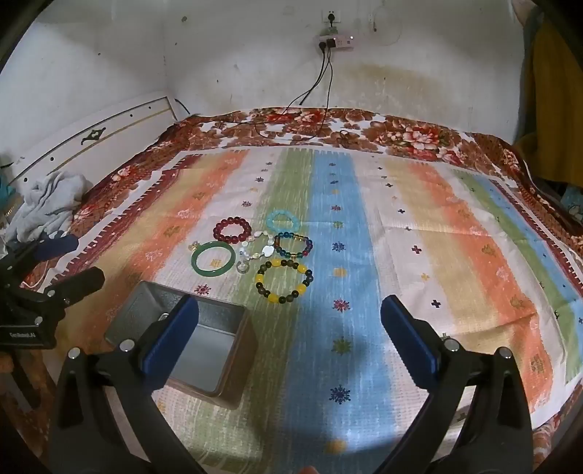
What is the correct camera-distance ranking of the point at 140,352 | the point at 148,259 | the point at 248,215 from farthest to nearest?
the point at 248,215
the point at 148,259
the point at 140,352

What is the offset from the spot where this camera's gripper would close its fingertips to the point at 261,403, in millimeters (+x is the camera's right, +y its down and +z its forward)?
(-32, 135, 51)

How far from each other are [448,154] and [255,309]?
0.981 meters

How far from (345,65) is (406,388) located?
1.198 m

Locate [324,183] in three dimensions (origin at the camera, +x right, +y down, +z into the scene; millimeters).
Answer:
(81, -131, 541)

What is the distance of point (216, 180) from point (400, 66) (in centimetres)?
101.5

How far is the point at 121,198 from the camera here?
20.79 inches

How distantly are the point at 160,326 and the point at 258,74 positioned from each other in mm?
1234

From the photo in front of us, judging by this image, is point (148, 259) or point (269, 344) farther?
point (148, 259)

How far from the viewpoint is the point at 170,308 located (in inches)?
9.55

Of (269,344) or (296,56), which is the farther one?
(296,56)

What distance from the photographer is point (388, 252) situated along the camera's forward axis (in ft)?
1.153

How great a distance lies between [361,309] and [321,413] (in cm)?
14.3

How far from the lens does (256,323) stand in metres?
0.262

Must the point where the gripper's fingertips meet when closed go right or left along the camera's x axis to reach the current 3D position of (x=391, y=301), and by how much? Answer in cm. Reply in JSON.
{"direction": "right", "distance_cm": 4.9}

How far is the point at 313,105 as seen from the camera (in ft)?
3.292

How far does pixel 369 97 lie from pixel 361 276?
0.997 metres

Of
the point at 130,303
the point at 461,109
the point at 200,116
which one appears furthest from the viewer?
the point at 200,116

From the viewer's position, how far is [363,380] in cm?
19.4

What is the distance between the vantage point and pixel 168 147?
829 mm

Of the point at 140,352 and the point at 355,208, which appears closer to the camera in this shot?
the point at 140,352

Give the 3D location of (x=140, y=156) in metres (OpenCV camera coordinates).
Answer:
(-0.671, -0.355, 0.785)

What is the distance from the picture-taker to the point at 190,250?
0.362m

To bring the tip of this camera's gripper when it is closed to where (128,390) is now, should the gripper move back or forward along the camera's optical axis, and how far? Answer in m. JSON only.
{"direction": "back", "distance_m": 0.088}

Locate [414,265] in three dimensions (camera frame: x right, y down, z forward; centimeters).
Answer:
(19.9, 4.8, 32.2)

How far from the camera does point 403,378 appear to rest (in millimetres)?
187

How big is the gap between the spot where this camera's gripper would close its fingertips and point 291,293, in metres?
0.169
